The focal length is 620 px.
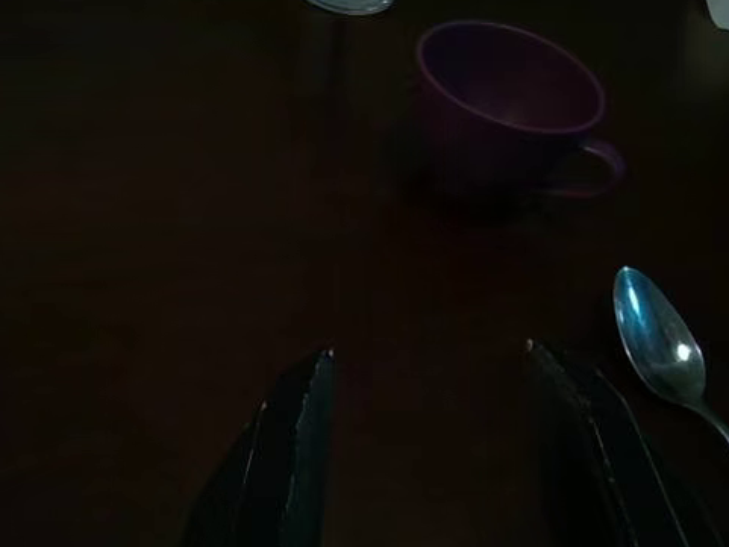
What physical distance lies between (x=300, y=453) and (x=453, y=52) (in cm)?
29.2

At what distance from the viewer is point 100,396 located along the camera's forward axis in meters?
0.226

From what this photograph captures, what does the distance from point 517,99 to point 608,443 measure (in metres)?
0.292

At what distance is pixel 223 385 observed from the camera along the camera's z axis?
238mm

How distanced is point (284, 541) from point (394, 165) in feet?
0.960

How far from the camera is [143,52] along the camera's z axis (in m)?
0.364

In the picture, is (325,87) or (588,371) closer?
(588,371)

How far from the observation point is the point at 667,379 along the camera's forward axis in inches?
10.79

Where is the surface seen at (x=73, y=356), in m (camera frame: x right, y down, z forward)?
(-0.109, 0.031, 0.233)

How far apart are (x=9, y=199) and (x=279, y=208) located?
11.8 centimetres

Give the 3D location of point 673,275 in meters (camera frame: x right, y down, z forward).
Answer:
(0.168, 0.001, 0.331)

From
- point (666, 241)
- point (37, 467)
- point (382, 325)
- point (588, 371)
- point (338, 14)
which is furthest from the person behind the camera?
point (338, 14)

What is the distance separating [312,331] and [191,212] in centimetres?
8.4

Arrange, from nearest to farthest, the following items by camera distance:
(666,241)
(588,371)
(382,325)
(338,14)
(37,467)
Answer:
1. (588,371)
2. (37,467)
3. (382,325)
4. (666,241)
5. (338,14)

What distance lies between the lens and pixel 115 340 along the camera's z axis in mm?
241

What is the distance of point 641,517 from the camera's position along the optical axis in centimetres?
6.8

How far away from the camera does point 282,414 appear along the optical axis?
84mm

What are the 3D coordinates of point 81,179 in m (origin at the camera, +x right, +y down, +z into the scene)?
(-0.132, -0.044, 0.290)

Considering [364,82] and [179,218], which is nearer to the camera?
[179,218]

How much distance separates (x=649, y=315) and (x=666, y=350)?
1.8 centimetres

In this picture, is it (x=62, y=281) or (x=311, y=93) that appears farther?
(x=311, y=93)

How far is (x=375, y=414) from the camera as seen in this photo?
241 millimetres

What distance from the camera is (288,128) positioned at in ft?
1.138
